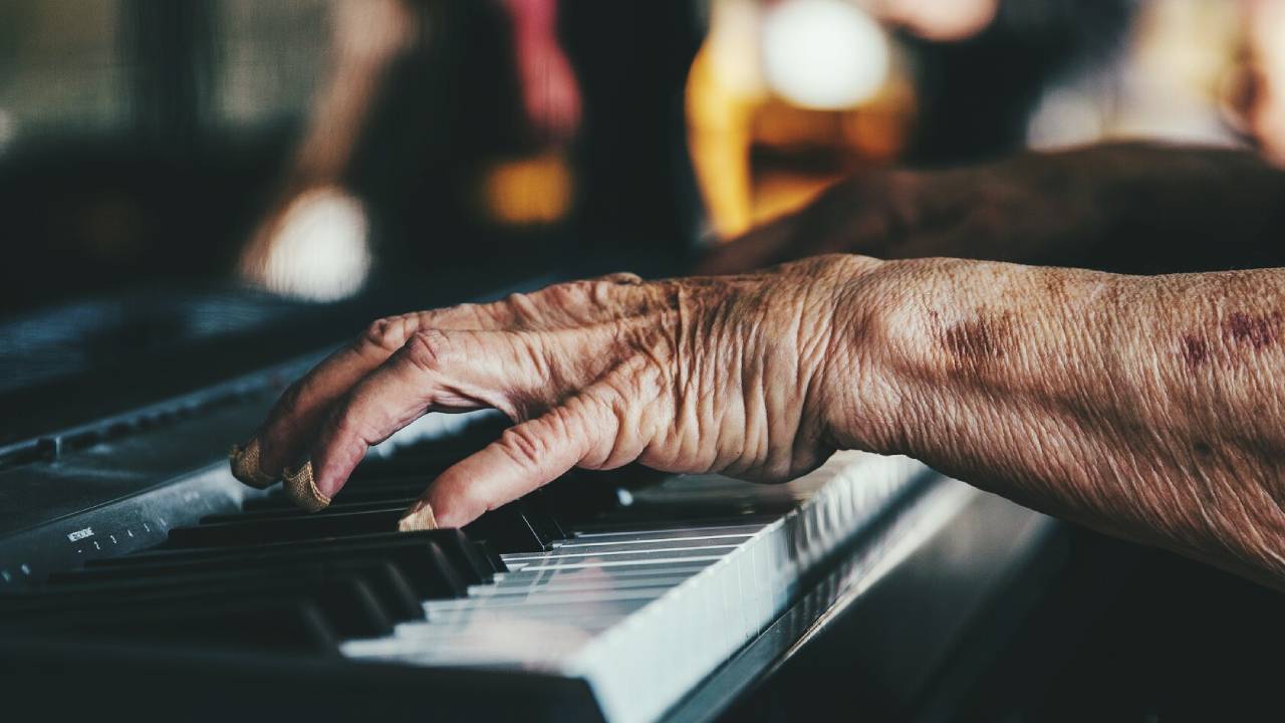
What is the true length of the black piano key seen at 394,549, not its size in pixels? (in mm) ~85 millimeters
